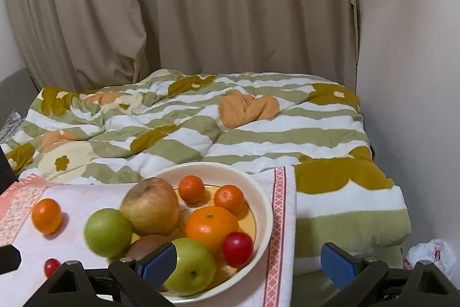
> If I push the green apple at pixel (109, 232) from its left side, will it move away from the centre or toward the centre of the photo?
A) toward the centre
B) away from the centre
A
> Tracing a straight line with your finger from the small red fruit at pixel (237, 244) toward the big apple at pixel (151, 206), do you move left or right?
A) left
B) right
A
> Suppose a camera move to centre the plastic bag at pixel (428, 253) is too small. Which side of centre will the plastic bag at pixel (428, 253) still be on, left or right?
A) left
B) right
B
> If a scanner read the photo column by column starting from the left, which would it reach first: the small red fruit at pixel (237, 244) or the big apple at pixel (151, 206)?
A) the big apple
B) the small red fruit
A
